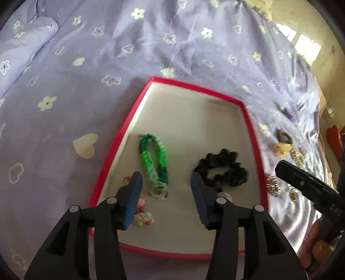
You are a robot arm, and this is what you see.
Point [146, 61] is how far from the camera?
Roughly 30.3 cm from the viewpoint.
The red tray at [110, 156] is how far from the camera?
Roughly 14.3 cm from the viewpoint.
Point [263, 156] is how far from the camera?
Roughly 21.5 cm from the viewpoint.
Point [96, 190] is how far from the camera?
Roughly 11.7 cm from the viewpoint.
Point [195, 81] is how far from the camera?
Roughly 30.4 cm from the viewpoint.
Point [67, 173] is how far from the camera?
Roughly 12.8 cm from the viewpoint.
